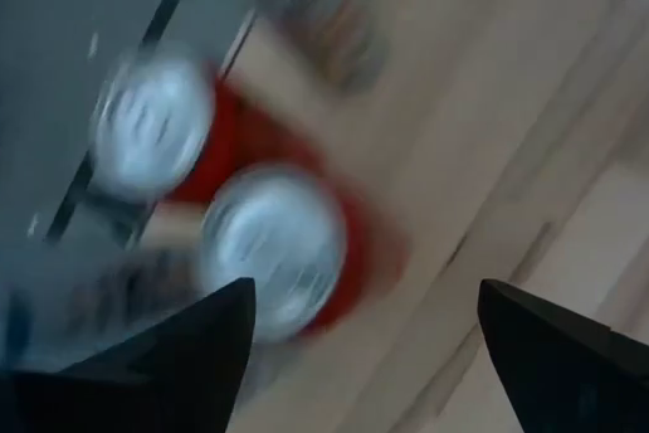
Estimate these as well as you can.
### How much does the wrist need to advance for the fingertips to be even with the lid at (273,225)? In millimeters, please. Tell me briefly.
31 millimetres or so.

### does the gripper need to shift right to line up with the lid at (273,225)
Yes or no?
no

### camera image wise should i go up or down to be aiming at the lid at (273,225)
Answer in a sentence.
The answer is up.

